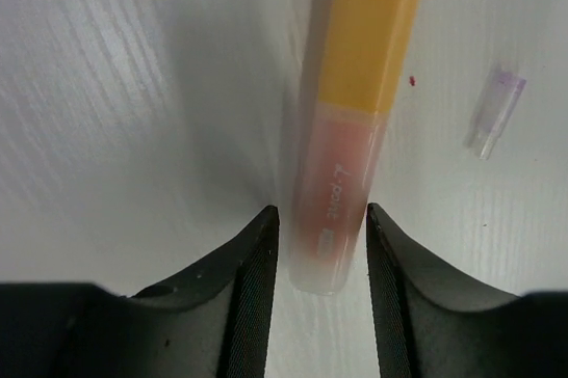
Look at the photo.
Please find the distance between the thicker orange pen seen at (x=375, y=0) and the gripper's fingertips.
Answer:
The fingertips are 7 centimeters from the thicker orange pen.
